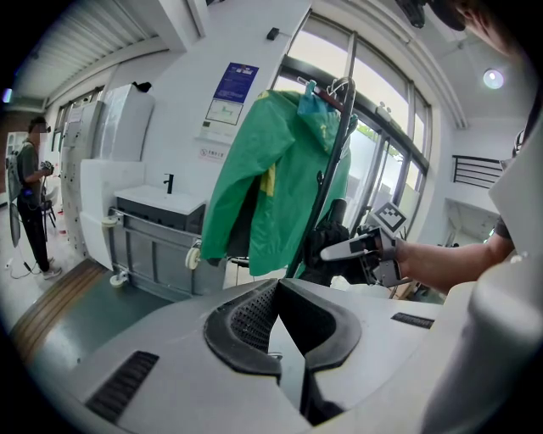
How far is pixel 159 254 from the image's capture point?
0.747m

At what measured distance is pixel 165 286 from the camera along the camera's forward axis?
0.781 metres

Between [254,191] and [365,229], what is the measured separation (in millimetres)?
317

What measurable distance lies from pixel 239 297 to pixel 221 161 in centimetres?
120.7

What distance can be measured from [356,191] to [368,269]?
1.834 meters

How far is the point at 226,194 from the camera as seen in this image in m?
0.307

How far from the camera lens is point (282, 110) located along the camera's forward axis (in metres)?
0.318

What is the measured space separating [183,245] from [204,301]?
3.027 ft

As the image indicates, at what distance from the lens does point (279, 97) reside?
1.014 feet

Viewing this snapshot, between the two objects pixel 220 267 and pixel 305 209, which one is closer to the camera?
pixel 305 209

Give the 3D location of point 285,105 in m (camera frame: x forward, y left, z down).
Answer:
(0.319, -0.035, -0.343)

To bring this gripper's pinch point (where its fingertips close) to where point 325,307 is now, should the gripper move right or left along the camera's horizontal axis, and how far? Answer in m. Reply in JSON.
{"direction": "right", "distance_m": 0.020}

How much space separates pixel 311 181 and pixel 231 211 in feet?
0.931

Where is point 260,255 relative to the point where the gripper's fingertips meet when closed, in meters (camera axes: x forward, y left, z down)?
(0.295, 0.051, 0.072)

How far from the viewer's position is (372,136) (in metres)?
1.454

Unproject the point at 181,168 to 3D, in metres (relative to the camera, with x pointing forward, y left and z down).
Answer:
(0.998, 0.856, -0.455)

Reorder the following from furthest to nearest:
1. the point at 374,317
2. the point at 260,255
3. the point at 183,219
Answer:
the point at 183,219 > the point at 260,255 > the point at 374,317

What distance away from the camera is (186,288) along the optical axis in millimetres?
815

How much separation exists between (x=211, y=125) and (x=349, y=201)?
190.9 centimetres

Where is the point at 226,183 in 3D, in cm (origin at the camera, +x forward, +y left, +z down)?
(30.0, 11.6, -8.3)

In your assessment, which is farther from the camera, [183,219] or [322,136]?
[183,219]

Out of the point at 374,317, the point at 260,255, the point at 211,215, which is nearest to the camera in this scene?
the point at 374,317

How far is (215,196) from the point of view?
0.326 m

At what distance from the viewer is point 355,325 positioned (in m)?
0.042

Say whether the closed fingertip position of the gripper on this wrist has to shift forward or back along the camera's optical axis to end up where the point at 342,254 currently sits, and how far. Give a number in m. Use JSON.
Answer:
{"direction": "forward", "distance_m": 0.090}

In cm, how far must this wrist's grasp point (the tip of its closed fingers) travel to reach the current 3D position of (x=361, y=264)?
21.5

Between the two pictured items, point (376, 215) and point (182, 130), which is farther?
point (182, 130)
